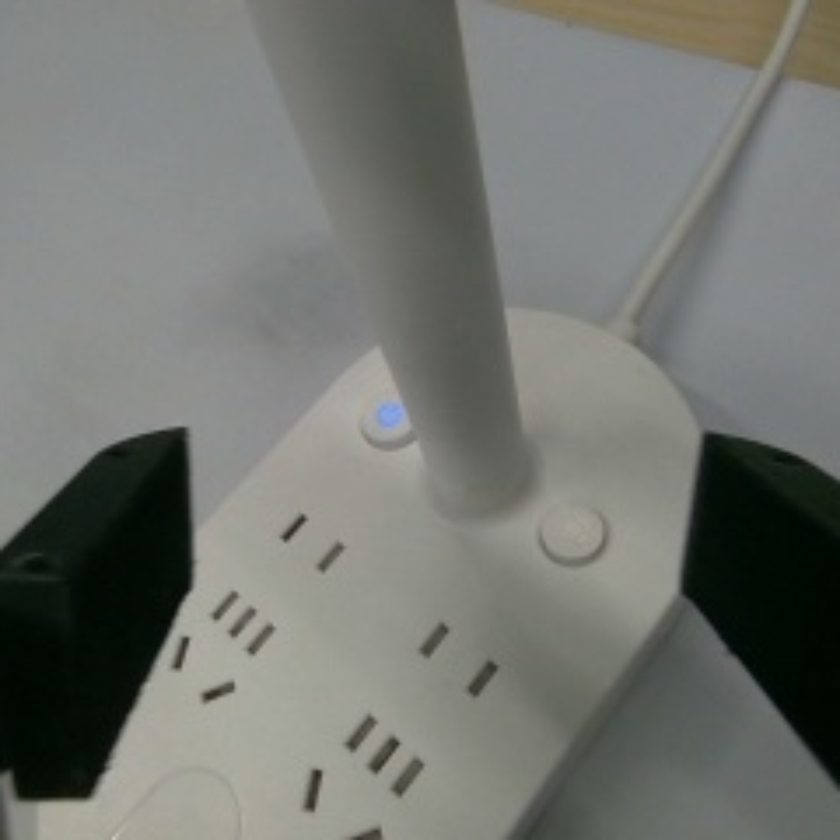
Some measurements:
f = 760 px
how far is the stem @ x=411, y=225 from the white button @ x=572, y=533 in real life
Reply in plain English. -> A string stretched from the white button to the stem would measure 3.5 inches.
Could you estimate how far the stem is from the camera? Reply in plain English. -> The camera sees the stem at a depth of 3.9 inches.
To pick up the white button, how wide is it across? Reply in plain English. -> Width-wise, the white button comes in at 0.5 inches.
